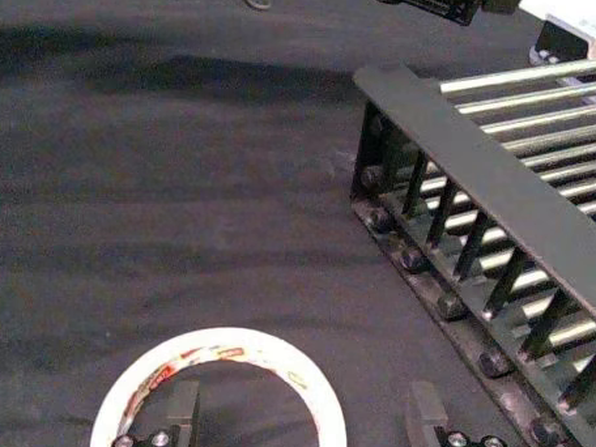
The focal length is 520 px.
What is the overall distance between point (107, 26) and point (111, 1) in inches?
2.82

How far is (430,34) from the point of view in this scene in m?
0.523

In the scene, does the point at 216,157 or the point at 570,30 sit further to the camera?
the point at 570,30

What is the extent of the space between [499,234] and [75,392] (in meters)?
0.219

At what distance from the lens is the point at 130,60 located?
439mm

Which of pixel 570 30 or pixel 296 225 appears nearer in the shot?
pixel 296 225

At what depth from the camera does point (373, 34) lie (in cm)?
51.5

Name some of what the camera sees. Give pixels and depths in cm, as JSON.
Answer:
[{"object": "white tape", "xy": [216, 345], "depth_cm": 21.5}, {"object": "black box", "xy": [519, 201], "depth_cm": 17.5}]

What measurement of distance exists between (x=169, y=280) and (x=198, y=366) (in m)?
0.053

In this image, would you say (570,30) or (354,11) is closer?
(570,30)

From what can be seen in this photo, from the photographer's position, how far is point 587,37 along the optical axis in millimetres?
418

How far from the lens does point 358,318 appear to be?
243 millimetres

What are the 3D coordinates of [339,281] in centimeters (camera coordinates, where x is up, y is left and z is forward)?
(-3.0, -2.1, 26.0)

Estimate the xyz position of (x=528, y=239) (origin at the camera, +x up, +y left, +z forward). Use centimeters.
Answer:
(-0.5, -7.2, 16.1)

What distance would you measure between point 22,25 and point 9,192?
268 millimetres

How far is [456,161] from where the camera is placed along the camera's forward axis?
7.53 inches

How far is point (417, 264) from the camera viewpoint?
25.7 cm

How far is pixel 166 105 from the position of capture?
1.262 feet
